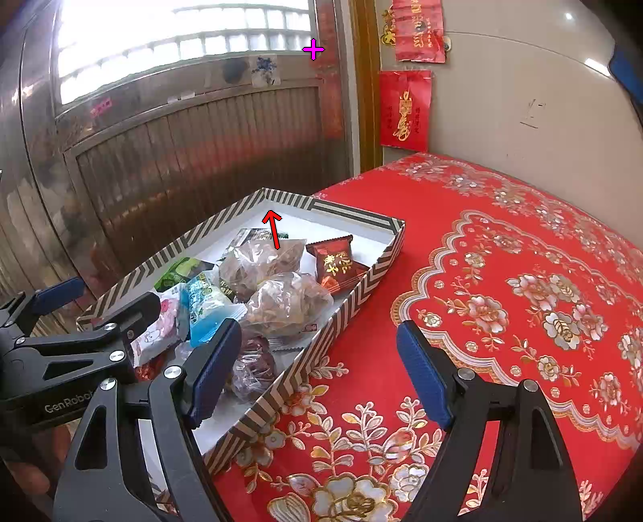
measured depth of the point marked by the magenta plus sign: 0.47 meters
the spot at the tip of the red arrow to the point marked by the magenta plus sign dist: 0.50 meters
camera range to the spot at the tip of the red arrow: 0.37 meters
